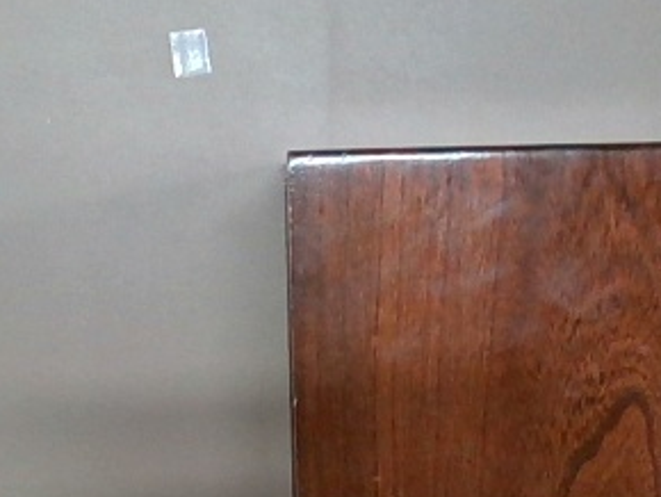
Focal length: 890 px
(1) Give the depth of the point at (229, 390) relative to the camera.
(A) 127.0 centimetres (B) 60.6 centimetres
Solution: (B)
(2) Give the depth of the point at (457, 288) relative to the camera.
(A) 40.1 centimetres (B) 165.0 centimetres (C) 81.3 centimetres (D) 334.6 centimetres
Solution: (A)
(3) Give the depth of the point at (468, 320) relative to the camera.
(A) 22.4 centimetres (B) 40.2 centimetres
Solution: (B)
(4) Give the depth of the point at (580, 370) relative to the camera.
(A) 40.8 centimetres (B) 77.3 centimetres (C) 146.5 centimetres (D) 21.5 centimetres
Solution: (A)
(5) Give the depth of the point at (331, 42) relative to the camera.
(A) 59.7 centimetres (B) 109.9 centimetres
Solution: (A)
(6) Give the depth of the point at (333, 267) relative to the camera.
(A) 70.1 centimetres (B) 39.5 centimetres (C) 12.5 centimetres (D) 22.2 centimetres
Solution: (B)
